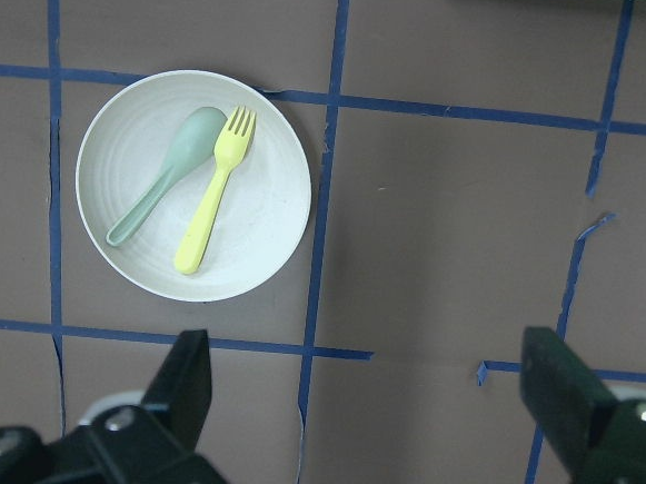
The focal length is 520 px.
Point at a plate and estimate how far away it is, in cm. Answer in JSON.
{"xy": [262, 244], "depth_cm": 46.5}
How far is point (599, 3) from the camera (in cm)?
43.0
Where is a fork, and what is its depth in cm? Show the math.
Location: (211, 205)
Edge pixels: (184, 274), (246, 108)
Apparent size = √((246 − 184)² + (274 − 108)²) = 177 px
Physical size ≈ 15.6 cm
Depth = focal length × physical size ÷ apparent size = 520 × 15.6 ÷ 177 = 45.8 cm
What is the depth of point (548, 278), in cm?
48.2
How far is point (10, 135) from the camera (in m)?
0.450
